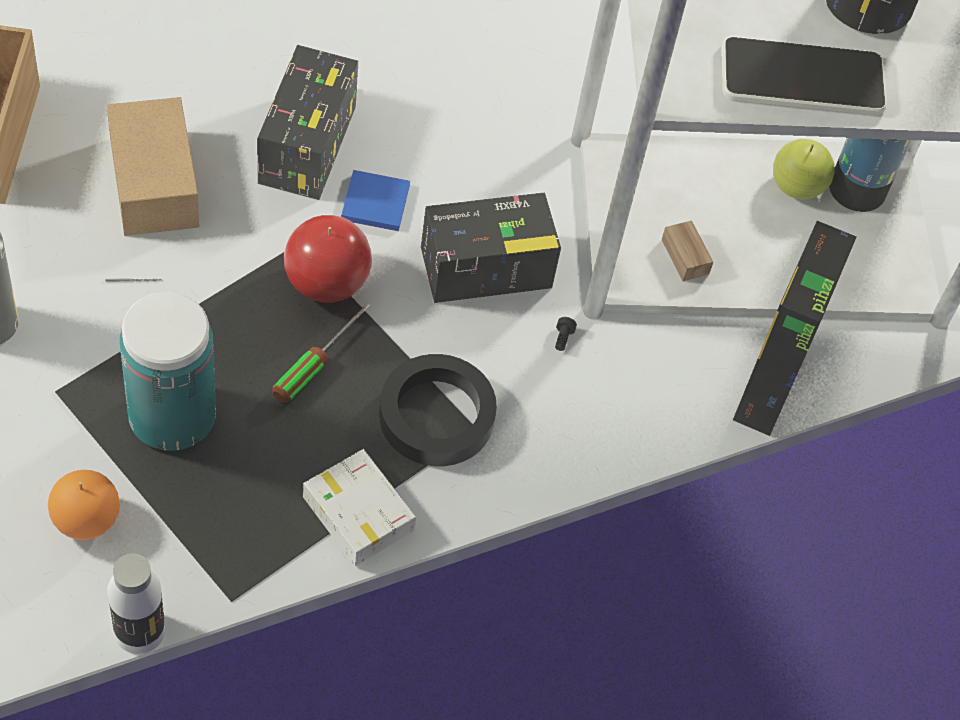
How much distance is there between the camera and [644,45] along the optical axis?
1.649 metres

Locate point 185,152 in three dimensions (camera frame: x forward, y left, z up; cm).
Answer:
(183.4, 28.5, 20.1)

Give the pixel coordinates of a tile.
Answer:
(375, 200)

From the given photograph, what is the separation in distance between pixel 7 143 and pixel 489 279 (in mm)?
483

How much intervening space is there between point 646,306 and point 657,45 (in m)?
0.384

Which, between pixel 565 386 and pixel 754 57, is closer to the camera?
pixel 754 57

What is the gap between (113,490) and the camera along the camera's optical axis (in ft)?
5.388

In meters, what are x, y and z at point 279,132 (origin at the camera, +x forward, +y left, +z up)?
(1.834, 0.194, 0.221)

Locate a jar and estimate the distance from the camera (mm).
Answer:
[168, 371], 1604 mm

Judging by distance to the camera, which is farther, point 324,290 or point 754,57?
point 324,290

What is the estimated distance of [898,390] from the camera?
1.831 meters

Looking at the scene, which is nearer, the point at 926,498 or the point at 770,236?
the point at 770,236

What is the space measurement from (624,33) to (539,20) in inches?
3.67

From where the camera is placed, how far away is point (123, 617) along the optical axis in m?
1.550

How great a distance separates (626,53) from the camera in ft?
6.668

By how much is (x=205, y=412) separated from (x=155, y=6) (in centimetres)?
53.6

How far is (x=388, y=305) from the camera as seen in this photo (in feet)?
5.992

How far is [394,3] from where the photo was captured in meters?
2.039

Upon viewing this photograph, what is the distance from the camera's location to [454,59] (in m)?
2.004
